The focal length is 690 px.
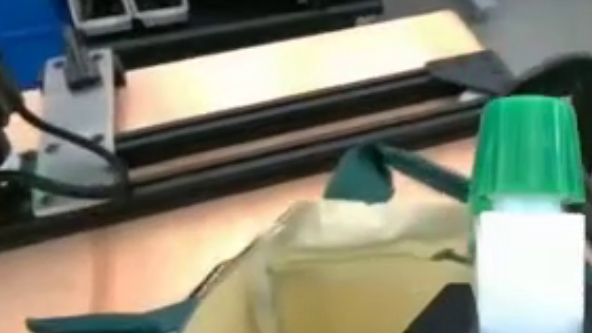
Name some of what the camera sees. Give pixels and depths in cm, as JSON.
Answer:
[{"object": "green nozzle cap", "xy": [529, 154], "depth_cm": 8.9}]

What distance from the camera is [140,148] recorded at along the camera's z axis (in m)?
0.514

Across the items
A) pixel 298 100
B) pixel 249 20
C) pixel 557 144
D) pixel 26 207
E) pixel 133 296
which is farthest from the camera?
pixel 249 20

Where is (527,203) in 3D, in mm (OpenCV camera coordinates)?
(31, 5, 87)

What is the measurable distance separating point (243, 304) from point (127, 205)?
0.830ft

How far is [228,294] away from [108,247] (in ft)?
0.799

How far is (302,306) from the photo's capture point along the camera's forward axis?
0.830ft

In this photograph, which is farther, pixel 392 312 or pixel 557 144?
pixel 392 312

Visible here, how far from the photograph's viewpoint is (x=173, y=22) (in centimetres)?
210.5

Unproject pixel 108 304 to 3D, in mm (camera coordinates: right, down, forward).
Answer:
(-108, 83, 435)

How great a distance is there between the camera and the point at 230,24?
2.091m

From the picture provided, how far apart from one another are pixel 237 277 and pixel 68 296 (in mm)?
228

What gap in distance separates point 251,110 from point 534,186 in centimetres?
45.1

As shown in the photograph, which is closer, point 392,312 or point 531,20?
point 392,312

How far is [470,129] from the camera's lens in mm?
494

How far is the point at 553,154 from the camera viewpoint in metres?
0.088

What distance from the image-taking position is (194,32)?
207.8 centimetres

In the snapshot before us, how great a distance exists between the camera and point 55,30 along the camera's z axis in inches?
81.07
